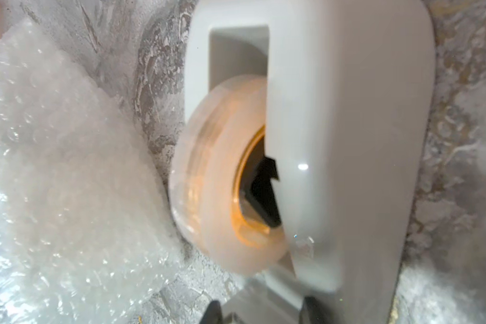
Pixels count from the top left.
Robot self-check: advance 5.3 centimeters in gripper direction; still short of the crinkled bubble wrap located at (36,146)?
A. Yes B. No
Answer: A
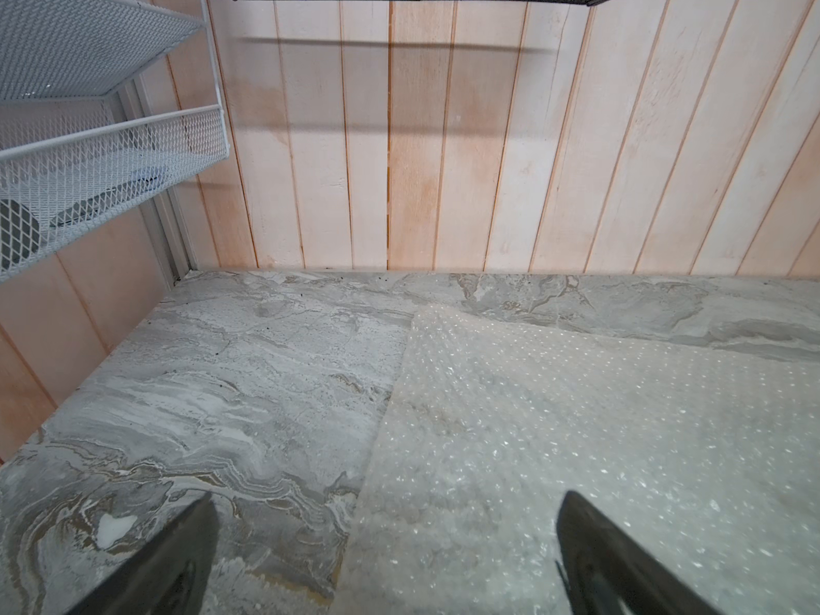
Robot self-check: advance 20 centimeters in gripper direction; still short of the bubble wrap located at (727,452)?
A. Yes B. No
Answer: B
